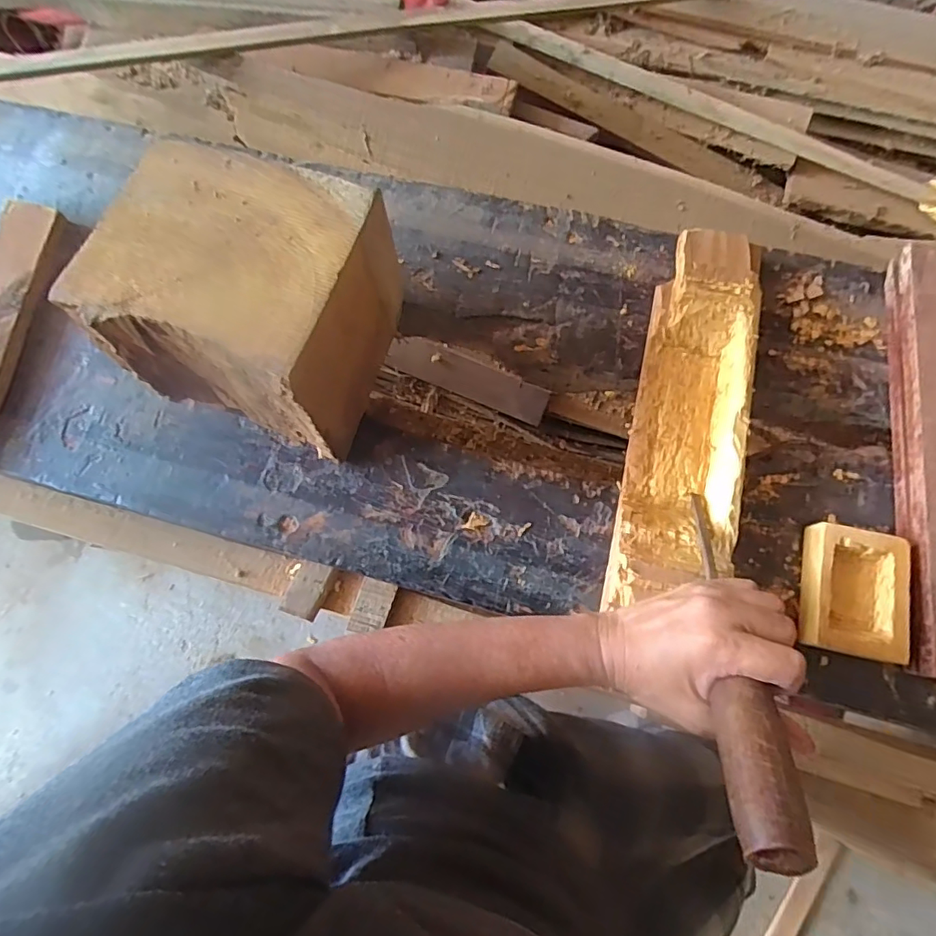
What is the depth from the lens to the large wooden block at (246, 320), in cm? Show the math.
Edge pixels: (94, 227), (392, 340)
True size across the line of sight ~ 25.6 cm
Size in the image = sqrt((392 - 94)**2 + (340 - 227)**2) = 319 px
Focal length ~ 550 px
Distance from the camera = focal length * true size / size in the image = 550 * 25.6 / 319 = 44.1 cm
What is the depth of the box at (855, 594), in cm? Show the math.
Edge pixels: (854, 527), (854, 656)
True size across the line of sight ~ 9.9 cm
Size in the image = 656 - 527 = 129 px
Distance from the camera = focal length * true size / size in the image = 550 * 9.9 / 129 = 42.2 cm
